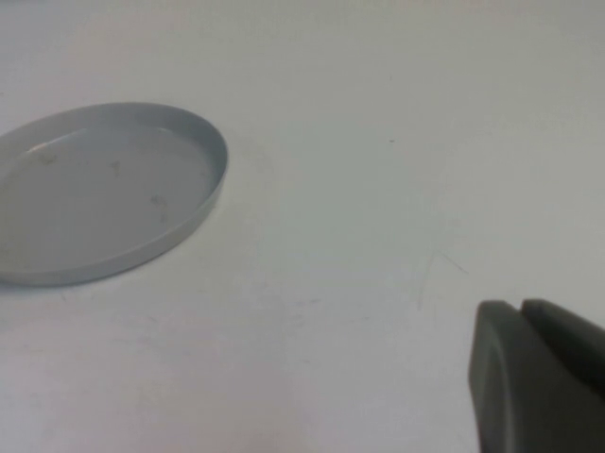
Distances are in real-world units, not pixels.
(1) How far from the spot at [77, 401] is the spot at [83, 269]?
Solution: About 8.1 centimetres.
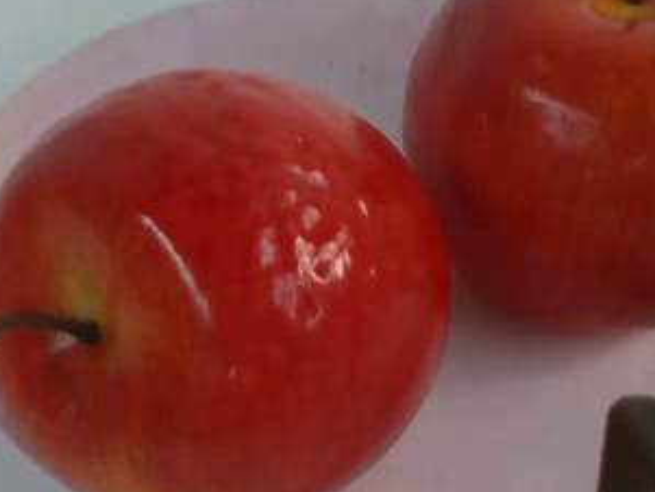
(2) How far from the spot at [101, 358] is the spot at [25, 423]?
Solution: About 2.5 centimetres.
